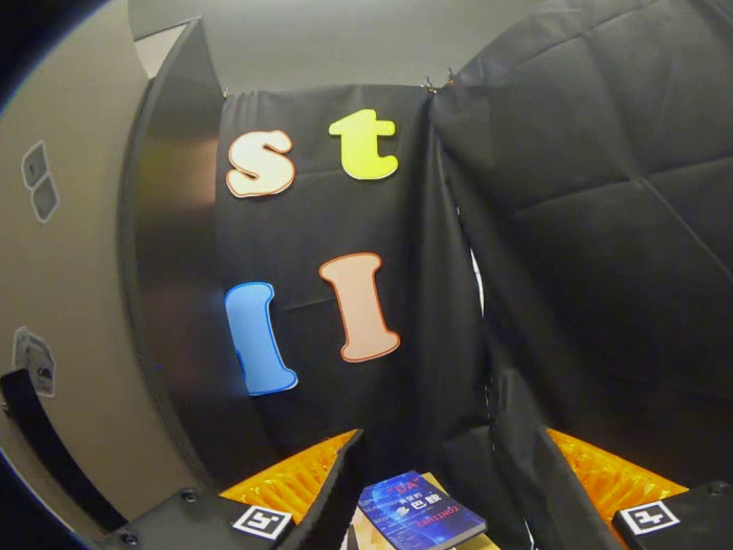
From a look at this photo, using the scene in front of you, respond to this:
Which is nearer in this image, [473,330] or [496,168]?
[496,168]

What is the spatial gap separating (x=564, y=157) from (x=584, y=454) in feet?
1.92

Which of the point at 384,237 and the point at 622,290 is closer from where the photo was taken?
the point at 622,290

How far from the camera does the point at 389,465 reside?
0.86m

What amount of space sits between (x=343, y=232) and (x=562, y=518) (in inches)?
34.09

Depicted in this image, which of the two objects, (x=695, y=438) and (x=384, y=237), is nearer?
(x=695, y=438)

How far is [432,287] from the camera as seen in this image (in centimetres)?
91.0

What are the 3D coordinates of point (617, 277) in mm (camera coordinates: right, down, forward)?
(393, -2, 423)

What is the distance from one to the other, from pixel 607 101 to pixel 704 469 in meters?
0.73

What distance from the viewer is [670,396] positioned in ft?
1.07

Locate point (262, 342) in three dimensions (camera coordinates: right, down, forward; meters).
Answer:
(-0.259, 0.176, 0.773)

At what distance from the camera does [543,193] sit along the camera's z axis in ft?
1.84

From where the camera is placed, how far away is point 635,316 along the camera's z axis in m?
0.40

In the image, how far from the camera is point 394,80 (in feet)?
3.35

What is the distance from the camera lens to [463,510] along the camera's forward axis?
449 mm

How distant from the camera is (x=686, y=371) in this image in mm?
299

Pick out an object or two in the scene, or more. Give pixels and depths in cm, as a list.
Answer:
- open door [678,276]: 31.2 cm

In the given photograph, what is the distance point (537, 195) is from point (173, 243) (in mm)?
624
